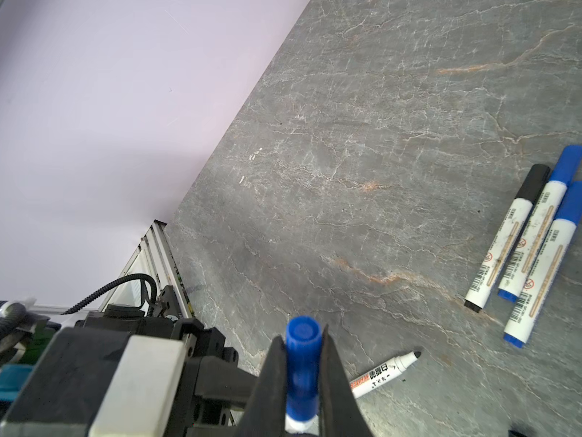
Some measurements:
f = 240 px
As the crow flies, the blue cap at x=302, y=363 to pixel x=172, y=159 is 0.63 metres.
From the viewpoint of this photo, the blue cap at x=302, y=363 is 0.08 metres away.
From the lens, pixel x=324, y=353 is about 0.08 metres away.
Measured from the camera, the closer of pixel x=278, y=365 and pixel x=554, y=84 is pixel x=278, y=365.
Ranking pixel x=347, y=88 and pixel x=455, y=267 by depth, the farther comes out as pixel x=347, y=88.
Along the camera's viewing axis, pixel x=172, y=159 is 0.61 metres out.
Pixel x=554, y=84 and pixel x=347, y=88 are 0.25 metres apart.
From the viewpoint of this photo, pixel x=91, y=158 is 0.53 metres away.
